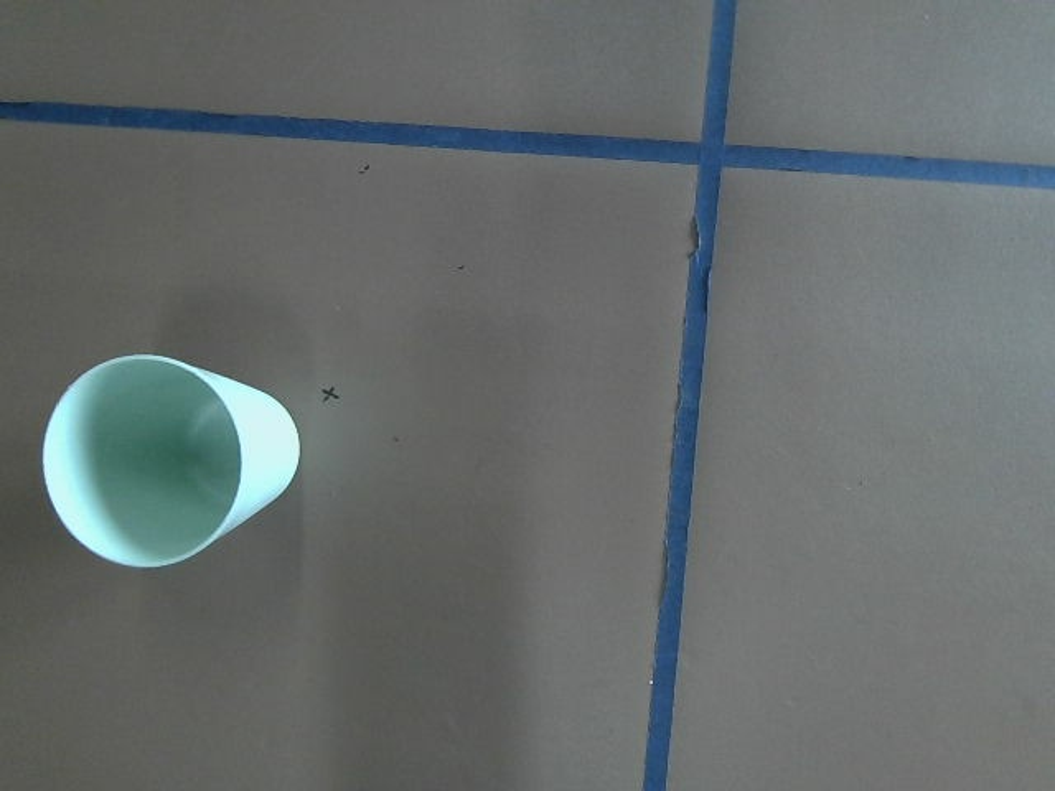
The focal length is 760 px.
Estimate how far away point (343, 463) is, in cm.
35.4
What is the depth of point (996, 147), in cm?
33.7
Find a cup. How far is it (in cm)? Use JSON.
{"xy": [167, 452], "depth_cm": 34.4}
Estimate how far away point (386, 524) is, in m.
0.352
